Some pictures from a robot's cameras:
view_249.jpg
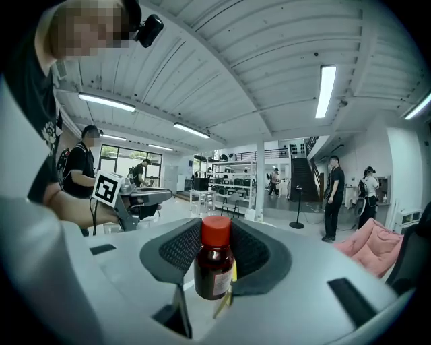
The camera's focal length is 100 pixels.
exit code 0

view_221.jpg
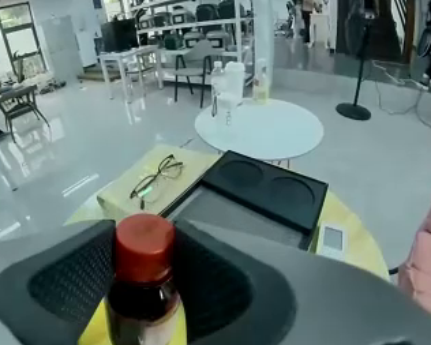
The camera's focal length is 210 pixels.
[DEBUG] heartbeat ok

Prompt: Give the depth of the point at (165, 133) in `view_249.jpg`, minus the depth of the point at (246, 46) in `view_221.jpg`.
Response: 4.0 feet.

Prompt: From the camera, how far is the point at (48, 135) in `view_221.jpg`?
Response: 7.1 feet.

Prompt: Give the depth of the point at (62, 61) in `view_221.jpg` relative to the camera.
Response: 13.0 feet.

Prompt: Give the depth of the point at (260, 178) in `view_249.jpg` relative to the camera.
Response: 10.8 feet.

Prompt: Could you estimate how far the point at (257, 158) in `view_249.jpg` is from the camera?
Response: 11.4 feet.

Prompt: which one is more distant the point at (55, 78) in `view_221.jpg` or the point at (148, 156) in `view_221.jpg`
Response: The point at (55, 78) in `view_221.jpg`.

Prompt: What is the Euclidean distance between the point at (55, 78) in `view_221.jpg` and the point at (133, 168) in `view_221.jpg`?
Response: 19.3 feet.

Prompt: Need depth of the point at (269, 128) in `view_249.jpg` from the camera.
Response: 9.4 feet.

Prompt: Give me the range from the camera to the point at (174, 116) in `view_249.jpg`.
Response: 8.6 feet.

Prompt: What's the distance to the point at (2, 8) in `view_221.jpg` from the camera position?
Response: 7.3 feet.

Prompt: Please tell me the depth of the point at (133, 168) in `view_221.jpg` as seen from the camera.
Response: 1.5 feet.

